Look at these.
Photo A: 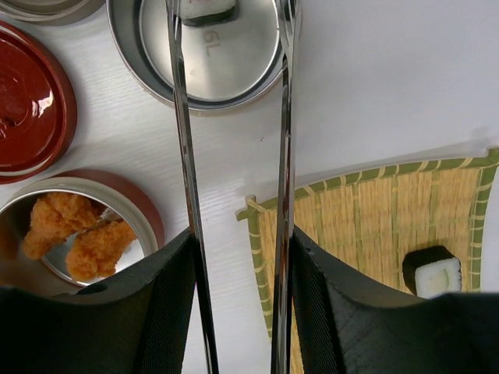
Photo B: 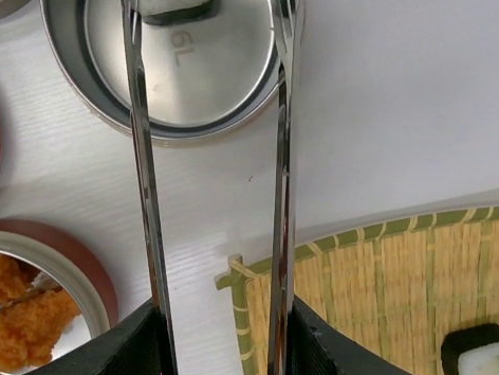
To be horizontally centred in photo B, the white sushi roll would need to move left.
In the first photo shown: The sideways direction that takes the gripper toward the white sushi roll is right.
